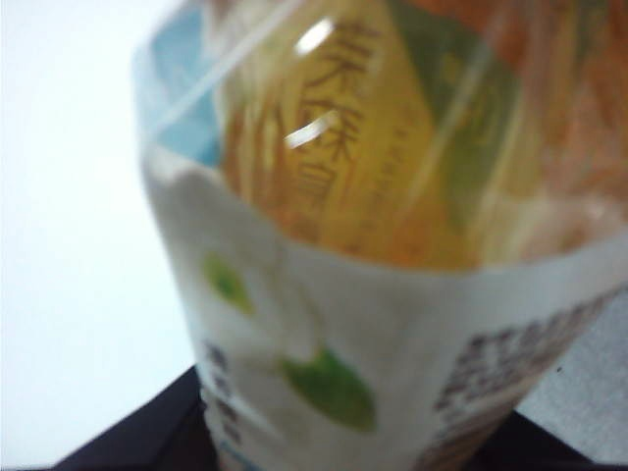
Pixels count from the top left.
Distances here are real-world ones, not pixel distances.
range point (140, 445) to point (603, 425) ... 29.1 centimetres
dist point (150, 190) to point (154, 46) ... 13.1 centimetres
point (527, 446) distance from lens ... 7.0 centimetres
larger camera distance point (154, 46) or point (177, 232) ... point (154, 46)
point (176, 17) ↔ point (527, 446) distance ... 42.9 centimetres
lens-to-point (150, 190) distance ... 42.5 centimetres
